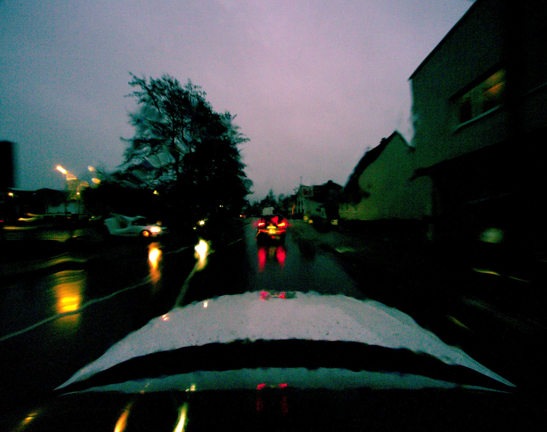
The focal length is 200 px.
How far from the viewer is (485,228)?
4309 mm

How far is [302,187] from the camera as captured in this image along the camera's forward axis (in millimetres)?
36360

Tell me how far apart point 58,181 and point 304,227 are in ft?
81.7

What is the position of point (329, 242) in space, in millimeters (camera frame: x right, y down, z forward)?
(2640, 1404, 10424)

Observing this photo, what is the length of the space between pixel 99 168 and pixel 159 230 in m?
15.5

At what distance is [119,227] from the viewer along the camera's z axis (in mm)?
13160

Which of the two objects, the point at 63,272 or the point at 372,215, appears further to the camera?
the point at 372,215

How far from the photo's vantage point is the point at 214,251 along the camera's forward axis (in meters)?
9.24

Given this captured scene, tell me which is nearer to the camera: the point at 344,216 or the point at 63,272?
the point at 63,272

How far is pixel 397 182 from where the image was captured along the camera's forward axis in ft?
63.4

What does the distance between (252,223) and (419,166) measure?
9236mm

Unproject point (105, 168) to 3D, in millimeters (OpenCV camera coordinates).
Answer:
(-18909, -5093, 22541)

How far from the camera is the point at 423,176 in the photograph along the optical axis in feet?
31.5

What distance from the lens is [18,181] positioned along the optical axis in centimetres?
675

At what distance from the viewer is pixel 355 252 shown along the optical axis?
742cm

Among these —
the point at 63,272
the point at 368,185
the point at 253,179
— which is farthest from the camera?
the point at 253,179

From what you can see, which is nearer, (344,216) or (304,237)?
(304,237)

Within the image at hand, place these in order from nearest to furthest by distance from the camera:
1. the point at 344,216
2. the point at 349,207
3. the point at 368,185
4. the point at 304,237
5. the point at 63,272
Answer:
the point at 63,272
the point at 304,237
the point at 368,185
the point at 349,207
the point at 344,216

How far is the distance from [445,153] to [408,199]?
12781 millimetres

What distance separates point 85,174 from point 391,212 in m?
29.0

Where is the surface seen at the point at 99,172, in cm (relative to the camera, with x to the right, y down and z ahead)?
(-1934, -455, 2223)

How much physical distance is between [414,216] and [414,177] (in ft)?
37.3

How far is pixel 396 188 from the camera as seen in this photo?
19.4 metres
